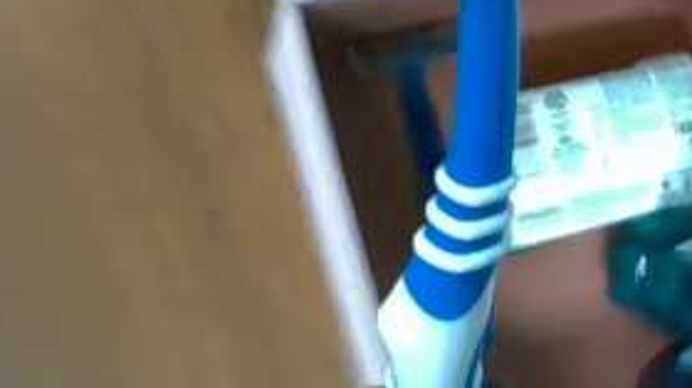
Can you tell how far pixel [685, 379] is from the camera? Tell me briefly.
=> Close to 28.0cm.
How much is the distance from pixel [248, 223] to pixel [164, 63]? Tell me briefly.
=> Approximately 6.4cm.
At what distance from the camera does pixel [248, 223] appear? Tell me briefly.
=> Approximately 29.0cm.
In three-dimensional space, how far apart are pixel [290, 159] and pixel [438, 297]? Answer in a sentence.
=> I get 21.1cm.
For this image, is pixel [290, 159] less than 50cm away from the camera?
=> Yes
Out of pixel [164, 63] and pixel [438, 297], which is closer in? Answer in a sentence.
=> That's pixel [438, 297].
